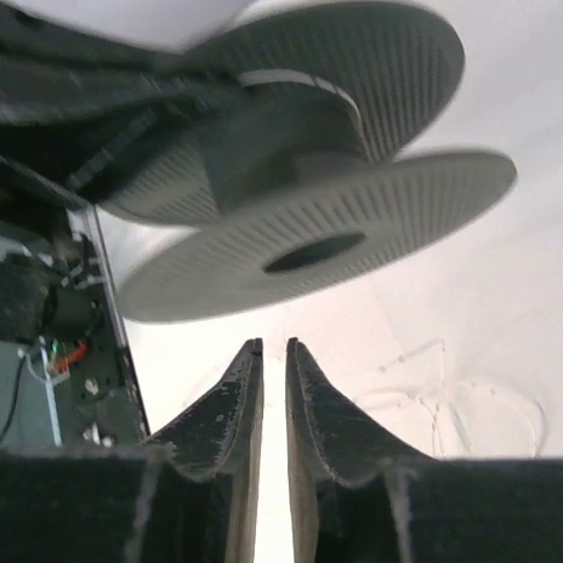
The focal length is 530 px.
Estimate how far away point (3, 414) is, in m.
0.652
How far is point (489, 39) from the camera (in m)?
0.458
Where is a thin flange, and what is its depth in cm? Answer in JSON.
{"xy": [337, 227], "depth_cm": 20.2}
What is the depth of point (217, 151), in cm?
22.2
